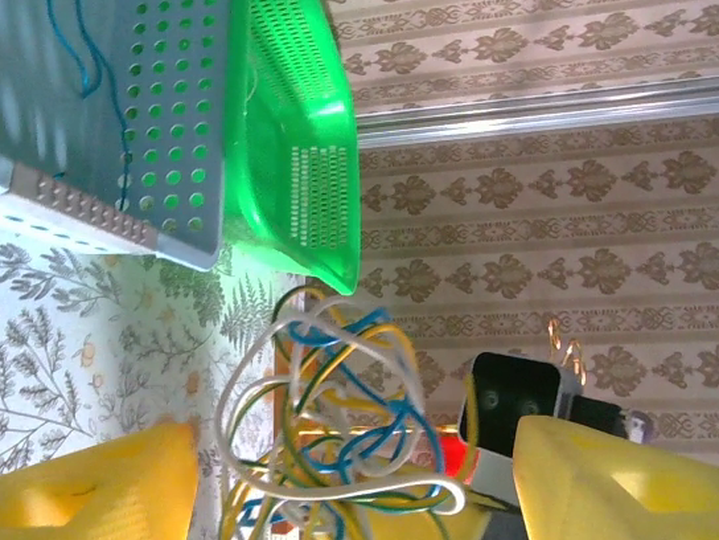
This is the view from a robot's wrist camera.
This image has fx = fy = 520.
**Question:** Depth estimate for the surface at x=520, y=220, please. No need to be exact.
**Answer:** Estimated at 0.79 m.

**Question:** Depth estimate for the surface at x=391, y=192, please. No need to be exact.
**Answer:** Estimated at 0.84 m.

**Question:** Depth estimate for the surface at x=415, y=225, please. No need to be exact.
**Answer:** Estimated at 0.82 m.

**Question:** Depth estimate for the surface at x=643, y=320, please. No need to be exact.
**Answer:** Estimated at 0.72 m.

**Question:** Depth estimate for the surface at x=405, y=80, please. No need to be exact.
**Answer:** Estimated at 0.76 m.

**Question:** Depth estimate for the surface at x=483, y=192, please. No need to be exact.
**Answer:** Estimated at 0.81 m.

